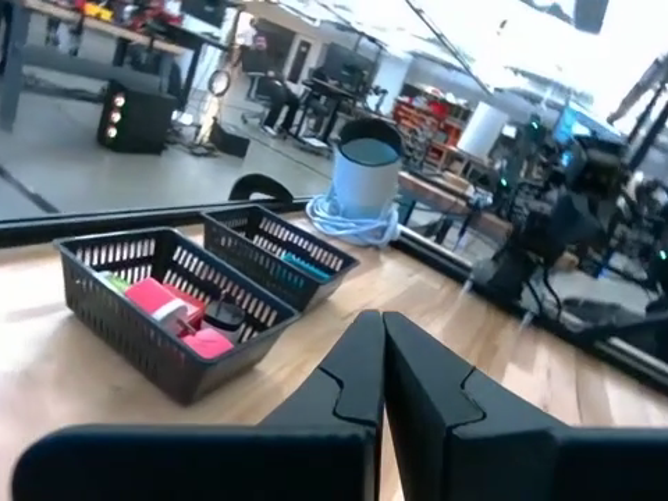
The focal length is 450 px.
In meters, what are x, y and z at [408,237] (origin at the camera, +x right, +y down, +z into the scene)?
(0.144, -0.025, 0.875)

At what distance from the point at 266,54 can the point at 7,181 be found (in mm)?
2561

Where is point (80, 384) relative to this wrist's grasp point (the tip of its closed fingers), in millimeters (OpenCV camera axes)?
(-176, 68, 183)

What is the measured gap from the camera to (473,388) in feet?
0.216

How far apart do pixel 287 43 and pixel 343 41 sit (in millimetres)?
525

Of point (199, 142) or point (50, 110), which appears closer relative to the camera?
point (50, 110)

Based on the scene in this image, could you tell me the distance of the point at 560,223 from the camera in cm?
58.1

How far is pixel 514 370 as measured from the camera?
1.771 ft

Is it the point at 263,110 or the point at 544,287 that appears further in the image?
the point at 263,110

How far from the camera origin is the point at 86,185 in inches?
107.48

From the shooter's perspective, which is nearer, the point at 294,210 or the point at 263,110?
the point at 294,210

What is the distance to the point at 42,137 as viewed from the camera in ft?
10.390

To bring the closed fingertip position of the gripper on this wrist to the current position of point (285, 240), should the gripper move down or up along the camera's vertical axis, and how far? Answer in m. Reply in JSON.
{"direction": "up", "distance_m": 0.033}

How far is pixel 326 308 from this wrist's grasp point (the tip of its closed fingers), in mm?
410

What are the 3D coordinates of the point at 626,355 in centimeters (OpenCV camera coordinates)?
(45.9, 16.5, 69.8)

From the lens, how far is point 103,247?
36.4 centimetres

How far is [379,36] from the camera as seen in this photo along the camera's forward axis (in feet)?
13.137

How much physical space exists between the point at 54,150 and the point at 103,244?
3247mm

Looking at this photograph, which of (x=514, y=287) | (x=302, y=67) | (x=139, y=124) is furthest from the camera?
(x=302, y=67)

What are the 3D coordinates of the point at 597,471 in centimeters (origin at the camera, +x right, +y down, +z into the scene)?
(2.1, 1.7, 3.5)

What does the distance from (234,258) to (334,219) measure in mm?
311

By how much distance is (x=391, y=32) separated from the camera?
395.8cm

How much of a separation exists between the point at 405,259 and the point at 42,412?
0.615 meters

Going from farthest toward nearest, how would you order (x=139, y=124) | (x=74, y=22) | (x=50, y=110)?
(x=50, y=110)
(x=139, y=124)
(x=74, y=22)

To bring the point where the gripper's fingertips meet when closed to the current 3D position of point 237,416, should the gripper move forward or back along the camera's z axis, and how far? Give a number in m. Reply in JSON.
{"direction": "forward", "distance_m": 0.208}

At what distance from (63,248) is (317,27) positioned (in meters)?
4.315

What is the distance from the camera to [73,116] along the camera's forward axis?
378.4cm
